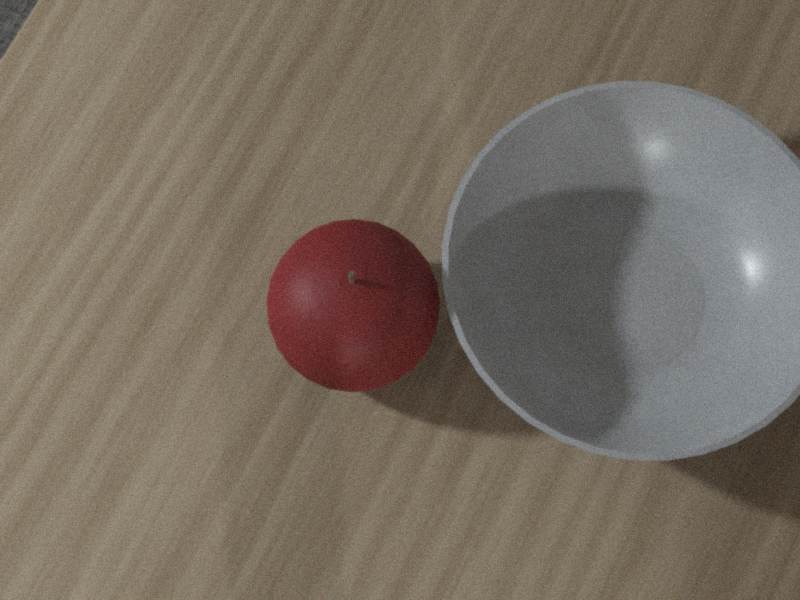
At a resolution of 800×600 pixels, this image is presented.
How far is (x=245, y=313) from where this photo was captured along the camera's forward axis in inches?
31.72

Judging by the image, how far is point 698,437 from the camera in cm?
75.1

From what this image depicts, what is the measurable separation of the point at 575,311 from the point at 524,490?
0.09 metres

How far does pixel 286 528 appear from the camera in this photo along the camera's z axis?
775mm

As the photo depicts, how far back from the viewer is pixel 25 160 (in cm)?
82.9

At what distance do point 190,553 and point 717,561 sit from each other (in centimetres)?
23.9

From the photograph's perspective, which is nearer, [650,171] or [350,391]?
[350,391]

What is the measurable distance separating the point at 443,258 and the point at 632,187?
4.50 inches

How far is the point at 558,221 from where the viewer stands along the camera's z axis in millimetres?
814

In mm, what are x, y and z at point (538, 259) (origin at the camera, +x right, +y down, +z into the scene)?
(66, -19, 809)

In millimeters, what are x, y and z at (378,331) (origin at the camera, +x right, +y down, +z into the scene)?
(-9, 14, 735)

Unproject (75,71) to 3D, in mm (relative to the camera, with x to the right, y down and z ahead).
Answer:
(-161, -113, 843)

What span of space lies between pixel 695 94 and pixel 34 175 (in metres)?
0.32

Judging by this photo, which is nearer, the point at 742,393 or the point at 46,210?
the point at 742,393

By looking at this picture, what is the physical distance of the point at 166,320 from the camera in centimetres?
80.4

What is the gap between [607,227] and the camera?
81.6 centimetres

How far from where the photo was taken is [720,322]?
80.1cm

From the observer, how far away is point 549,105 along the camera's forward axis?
2.564ft

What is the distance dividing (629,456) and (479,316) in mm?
97

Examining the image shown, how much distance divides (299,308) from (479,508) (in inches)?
5.04
